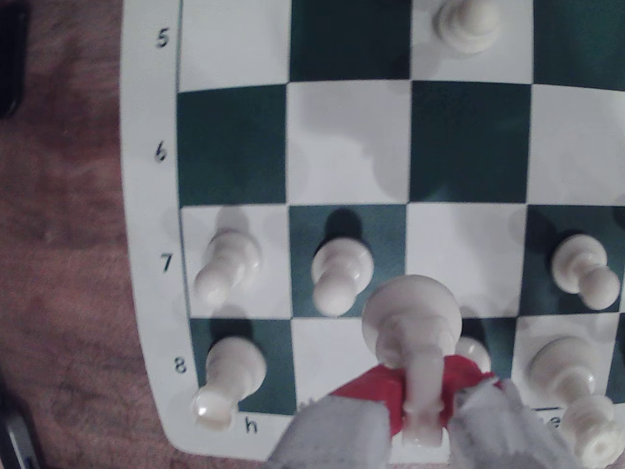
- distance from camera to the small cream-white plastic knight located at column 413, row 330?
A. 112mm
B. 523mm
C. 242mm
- A.
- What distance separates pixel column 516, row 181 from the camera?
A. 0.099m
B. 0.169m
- B.
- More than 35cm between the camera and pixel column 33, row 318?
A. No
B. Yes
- A.
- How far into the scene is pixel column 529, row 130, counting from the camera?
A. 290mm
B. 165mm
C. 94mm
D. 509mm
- B.
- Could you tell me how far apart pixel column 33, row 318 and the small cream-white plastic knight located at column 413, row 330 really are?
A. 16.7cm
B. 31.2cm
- A.
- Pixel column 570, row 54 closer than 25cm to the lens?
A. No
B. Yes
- B.
